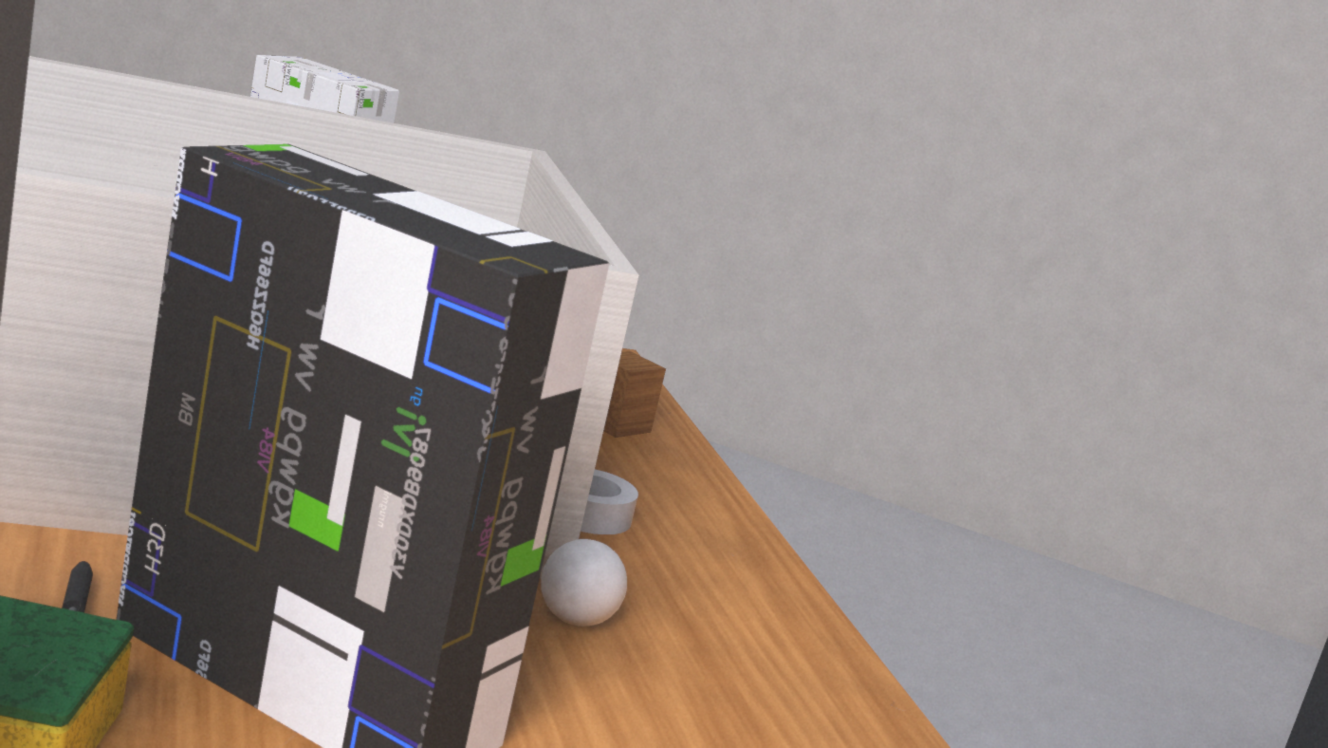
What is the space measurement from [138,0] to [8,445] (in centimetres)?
370.8

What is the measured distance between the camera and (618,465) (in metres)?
1.012

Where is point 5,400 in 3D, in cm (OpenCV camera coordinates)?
(-30.6, 1.2, 73.3)

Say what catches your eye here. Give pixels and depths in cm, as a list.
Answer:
- ball (583, 582): 76.2 cm
- box (352, 446): 60.0 cm

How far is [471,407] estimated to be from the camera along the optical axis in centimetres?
56.8

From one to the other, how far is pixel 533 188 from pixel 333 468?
447 millimetres

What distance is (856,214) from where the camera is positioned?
359.4 cm

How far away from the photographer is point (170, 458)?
0.651 metres

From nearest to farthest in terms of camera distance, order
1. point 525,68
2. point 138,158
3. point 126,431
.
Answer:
1. point 126,431
2. point 138,158
3. point 525,68

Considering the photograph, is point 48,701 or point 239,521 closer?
point 48,701

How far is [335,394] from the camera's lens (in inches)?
23.65

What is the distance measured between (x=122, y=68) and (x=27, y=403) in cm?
374.4

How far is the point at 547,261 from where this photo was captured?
0.579 metres

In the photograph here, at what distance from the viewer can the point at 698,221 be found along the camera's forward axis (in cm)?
372.9

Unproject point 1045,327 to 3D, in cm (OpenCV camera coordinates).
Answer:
(84.7, -10.4, 349.7)

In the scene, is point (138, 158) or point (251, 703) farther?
point (138, 158)

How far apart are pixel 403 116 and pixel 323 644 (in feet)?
11.294

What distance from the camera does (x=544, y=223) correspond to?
97.1cm
